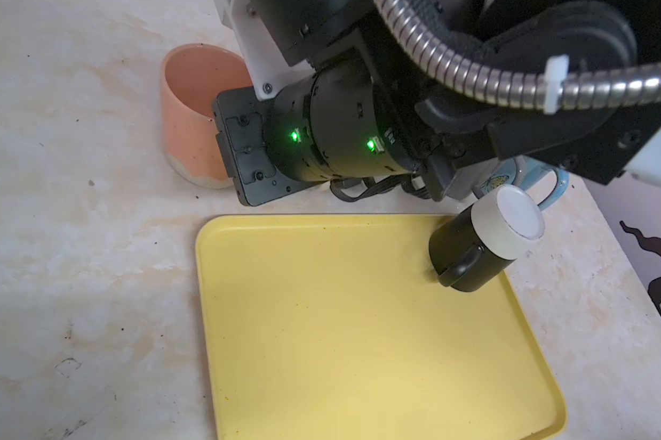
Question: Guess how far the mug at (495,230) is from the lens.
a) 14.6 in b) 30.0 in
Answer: a

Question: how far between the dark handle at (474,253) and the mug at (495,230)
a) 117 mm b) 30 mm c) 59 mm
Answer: b

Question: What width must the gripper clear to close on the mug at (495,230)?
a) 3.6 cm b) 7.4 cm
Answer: b

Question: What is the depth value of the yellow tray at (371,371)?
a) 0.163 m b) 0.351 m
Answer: b

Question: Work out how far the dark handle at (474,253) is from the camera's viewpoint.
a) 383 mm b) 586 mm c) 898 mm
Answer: a

